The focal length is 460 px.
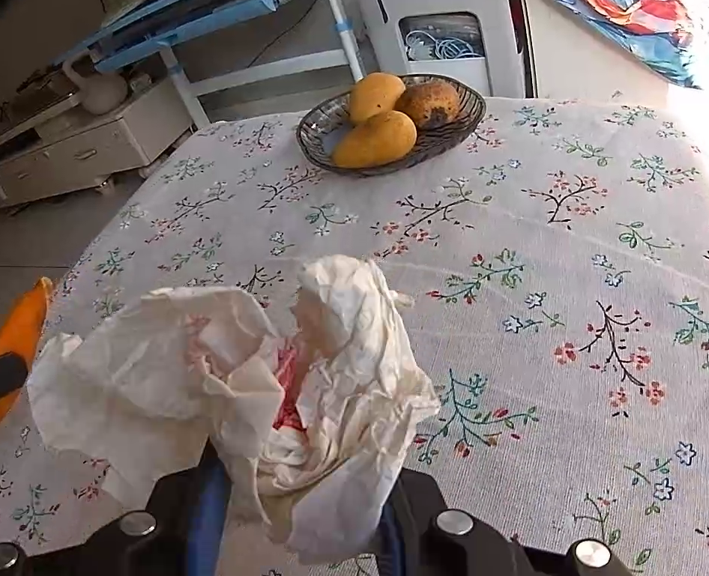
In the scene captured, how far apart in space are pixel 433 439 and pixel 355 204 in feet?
0.569

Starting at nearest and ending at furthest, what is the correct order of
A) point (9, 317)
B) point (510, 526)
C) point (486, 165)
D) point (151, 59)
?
point (510, 526) < point (9, 317) < point (486, 165) < point (151, 59)

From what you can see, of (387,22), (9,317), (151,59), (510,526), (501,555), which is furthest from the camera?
(151,59)

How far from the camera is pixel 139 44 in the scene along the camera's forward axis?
0.928 metres

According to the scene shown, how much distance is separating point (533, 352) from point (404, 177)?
0.536 ft

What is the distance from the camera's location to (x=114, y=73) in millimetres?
1256

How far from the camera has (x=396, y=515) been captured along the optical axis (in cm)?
7.8

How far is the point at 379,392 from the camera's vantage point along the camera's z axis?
98mm

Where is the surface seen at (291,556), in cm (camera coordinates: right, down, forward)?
(-2.2, 10.2, 15.3)

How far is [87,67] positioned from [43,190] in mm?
742

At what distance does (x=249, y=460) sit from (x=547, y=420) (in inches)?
5.09

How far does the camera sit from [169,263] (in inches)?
12.34

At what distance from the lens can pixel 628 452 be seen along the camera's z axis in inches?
5.76

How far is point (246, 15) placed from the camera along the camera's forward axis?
81.6 cm

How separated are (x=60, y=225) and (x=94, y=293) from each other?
1.569 meters

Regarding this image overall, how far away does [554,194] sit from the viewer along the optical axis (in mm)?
261

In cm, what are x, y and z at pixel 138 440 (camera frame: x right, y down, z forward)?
(-5.8, 4.1, 11.1)

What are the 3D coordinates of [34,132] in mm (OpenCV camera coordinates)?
(-1333, -707, 1540)

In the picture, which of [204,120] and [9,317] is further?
[204,120]

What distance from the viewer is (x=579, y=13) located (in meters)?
0.762

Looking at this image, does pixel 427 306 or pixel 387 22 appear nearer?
pixel 427 306

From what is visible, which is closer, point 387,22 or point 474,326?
point 474,326

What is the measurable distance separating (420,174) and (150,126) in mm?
1328
